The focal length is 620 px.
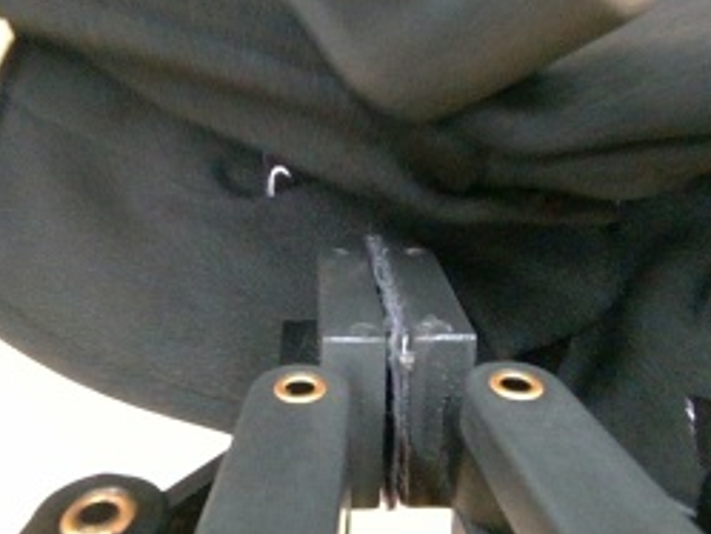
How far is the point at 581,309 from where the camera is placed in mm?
115

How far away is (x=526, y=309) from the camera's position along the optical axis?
0.115 metres

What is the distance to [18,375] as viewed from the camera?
0.111m

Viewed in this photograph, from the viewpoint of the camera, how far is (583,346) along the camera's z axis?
4.67 inches

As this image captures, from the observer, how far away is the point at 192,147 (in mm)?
132
